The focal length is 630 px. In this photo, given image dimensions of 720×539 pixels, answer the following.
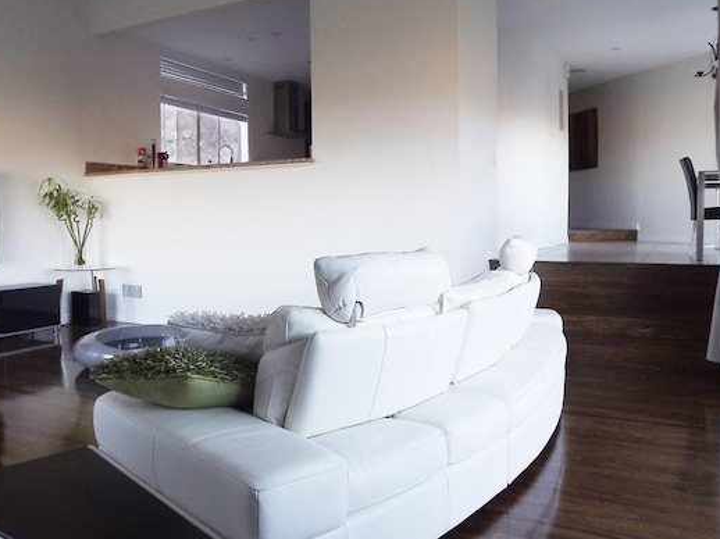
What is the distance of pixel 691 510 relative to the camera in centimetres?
223

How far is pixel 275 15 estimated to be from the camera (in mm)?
6498

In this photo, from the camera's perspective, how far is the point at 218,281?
5.81m

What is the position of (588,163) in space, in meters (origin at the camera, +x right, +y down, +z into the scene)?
(3.52, -1.64, 9.74)

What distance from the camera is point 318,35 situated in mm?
5055

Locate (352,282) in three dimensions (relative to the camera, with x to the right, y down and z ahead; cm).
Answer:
(-2, 4, 176)

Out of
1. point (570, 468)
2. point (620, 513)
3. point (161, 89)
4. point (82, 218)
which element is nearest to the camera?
point (620, 513)

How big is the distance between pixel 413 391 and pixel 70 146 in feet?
18.1

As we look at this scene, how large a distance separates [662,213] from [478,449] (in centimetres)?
783

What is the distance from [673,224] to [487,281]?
712cm

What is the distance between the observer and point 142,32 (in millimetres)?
6712

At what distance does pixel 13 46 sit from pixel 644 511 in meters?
6.15

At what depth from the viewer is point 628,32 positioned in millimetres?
6864

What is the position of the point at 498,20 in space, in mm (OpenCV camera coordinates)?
(1371, -2478, 6205)

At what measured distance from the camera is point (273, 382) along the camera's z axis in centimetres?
171

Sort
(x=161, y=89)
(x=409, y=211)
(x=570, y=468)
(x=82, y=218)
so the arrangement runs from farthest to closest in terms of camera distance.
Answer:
(x=161, y=89) → (x=82, y=218) → (x=409, y=211) → (x=570, y=468)

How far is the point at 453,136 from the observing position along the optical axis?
460 cm

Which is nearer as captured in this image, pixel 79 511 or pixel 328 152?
pixel 79 511

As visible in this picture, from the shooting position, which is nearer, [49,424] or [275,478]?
[275,478]

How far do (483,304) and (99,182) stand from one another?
5.31m

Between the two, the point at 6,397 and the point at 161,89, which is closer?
the point at 6,397

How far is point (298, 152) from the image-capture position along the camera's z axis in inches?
394

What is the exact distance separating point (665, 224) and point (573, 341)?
16.6ft
